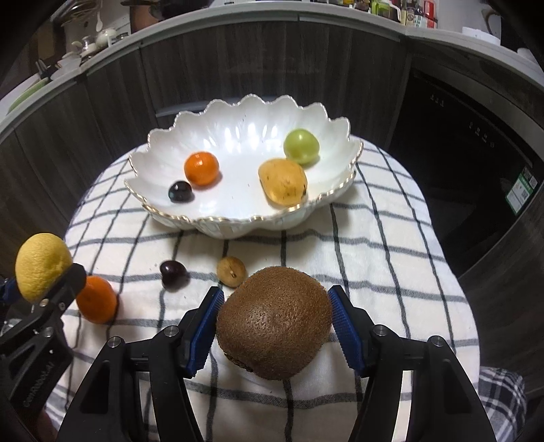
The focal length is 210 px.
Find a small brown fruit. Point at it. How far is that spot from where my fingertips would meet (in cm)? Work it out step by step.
Where the fingertips would meet: pixel (277, 291), depth ≈ 12.9 cm
Small brown fruit: pixel (231, 271), depth ≈ 17.0 cm
Ahead = object depth - fingertip depth = 17.0 - 12.9 = 4.1 cm
Right of the fingertips ≈ -3.8 cm
Down from the fingertips ≈ -0.5 cm
Total distance = sqrt(ahead^2 + right^2 + down^2) = sqrt(4.1^2 + (-3.8)^2 + (-0.5)^2) = 5.6 cm
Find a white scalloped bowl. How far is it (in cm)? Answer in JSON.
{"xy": [163, 143], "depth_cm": 25.8}
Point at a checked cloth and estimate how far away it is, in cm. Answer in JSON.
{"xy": [374, 245], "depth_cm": 20.7}
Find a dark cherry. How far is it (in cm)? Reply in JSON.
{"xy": [172, 274], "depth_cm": 16.6}
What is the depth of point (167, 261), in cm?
17.1
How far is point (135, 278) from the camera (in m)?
0.182
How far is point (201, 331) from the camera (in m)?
0.075
